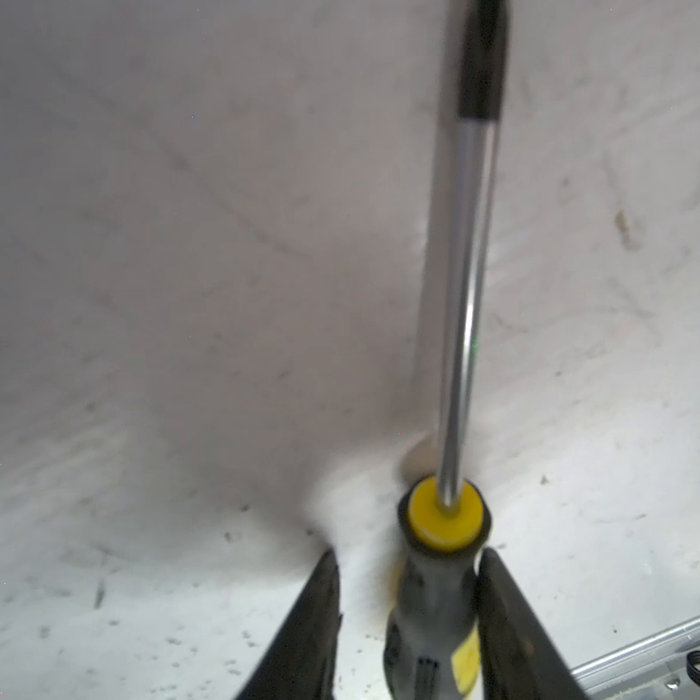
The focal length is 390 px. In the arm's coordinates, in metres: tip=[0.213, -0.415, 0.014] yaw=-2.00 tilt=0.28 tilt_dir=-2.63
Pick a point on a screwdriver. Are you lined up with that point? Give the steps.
Screwdriver: at (431, 652)
Where the gripper would land: (404, 565)
Gap right in the picture ≈ 0.003 m
Gap up in the picture ≈ -0.006 m
Picture right, in the arm's axes = (cos(yaw), sin(yaw)) = (cos(-2.00), sin(-2.00)) = (-0.416, -0.909)
Picture up, in the arm's axes = (-sin(yaw), cos(yaw)) = (0.909, -0.416)
Move = gap right * picture right + gap up * picture up = 0.003 * (-0.416, -0.909) + (-0.006) * (0.909, -0.416) = (-0.007, 0.000) m
New position = tip + move = (0.213, -0.415) + (-0.007, 0.000) = (0.206, -0.415) m
Distance to move = sqrt((-0.007)^2 + 0.000^2) = 0.007 m
Lined up (within 0.02 m)? 0.007 < 0.02, so yes
